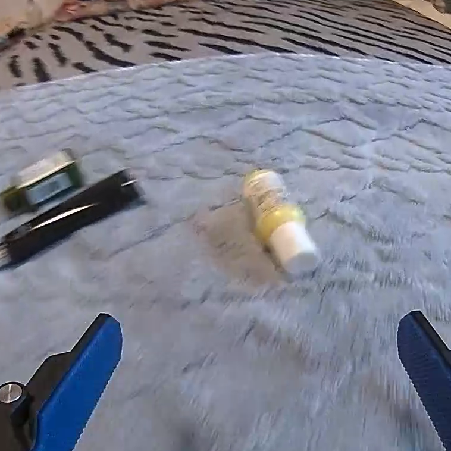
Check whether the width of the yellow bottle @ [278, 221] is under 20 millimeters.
no
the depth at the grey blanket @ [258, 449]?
0.136 meters
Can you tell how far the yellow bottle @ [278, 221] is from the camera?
0.218 meters
